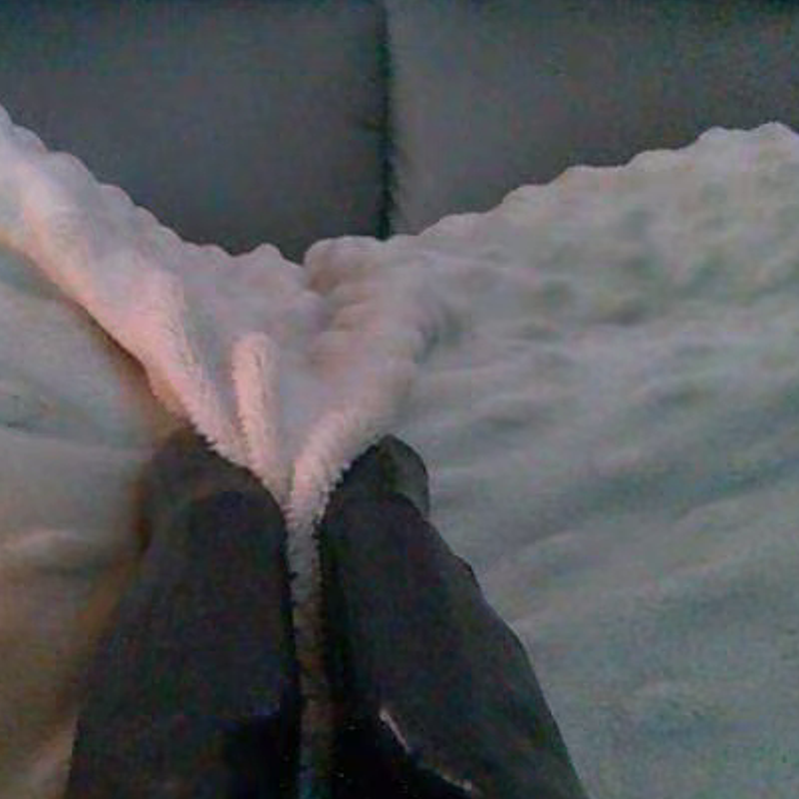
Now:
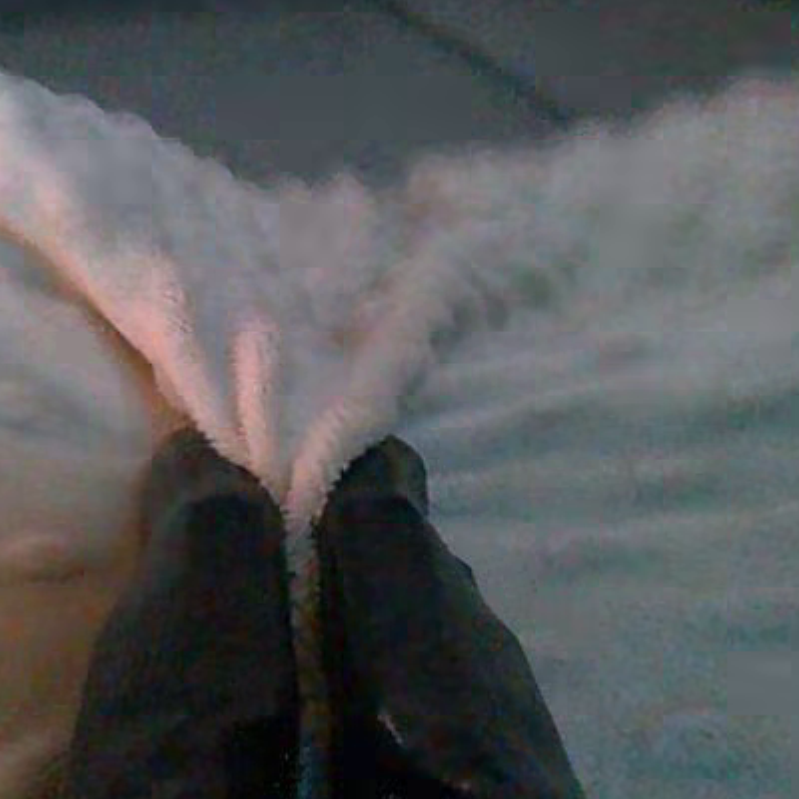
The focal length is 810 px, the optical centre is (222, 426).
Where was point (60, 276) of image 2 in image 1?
moved
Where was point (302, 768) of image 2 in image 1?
on the gripper
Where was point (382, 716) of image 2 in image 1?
on the gripper
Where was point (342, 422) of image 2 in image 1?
moved
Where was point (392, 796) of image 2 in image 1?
on the gripper
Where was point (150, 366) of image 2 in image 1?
moved
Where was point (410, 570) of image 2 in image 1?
on the gripper
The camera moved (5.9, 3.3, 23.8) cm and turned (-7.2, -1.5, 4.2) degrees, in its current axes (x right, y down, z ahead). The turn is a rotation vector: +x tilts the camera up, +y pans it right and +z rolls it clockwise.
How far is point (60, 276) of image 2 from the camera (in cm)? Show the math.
Match in image 1: it moved, so can't triangulate
Estimated depth ≈ 11.9 cm
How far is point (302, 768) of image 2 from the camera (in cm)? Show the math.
Match in image 1: it moves with the camera, so can't triangulate
Estimated depth ≈ 6.7 cm
